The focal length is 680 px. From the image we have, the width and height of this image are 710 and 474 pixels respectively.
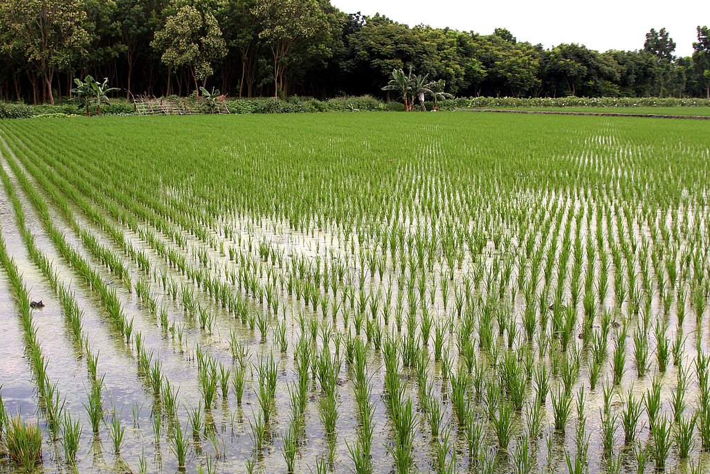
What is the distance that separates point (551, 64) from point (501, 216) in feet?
171

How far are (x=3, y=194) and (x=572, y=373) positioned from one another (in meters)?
9.21

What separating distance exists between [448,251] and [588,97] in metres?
55.2

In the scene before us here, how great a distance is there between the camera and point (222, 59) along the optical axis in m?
44.5

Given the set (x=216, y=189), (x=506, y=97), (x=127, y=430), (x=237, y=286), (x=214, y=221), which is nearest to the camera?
(x=127, y=430)

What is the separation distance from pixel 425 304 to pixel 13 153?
46.5ft

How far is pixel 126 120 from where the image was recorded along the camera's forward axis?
28.7 meters

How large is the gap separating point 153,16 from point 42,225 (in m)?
37.7

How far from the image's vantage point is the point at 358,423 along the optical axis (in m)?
3.05

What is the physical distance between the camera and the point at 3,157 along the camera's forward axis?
15.0 m

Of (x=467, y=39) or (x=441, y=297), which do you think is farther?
(x=467, y=39)

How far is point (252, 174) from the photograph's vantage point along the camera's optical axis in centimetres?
1138

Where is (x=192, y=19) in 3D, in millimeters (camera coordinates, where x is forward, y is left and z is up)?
(38674, 9451, 12603)

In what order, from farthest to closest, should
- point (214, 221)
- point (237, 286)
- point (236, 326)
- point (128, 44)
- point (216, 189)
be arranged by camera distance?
point (128, 44)
point (216, 189)
point (214, 221)
point (237, 286)
point (236, 326)

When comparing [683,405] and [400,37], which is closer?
[683,405]

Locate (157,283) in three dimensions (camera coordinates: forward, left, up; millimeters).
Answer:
(5278, 1556, -365)

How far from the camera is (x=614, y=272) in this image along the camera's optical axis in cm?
546

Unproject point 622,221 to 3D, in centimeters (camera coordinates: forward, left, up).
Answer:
(767, -299, 18)

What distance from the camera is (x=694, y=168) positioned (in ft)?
37.7

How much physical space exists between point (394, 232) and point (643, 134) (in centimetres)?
1479

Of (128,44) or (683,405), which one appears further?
(128,44)

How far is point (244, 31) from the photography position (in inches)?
1687

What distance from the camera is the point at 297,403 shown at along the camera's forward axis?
3116 mm
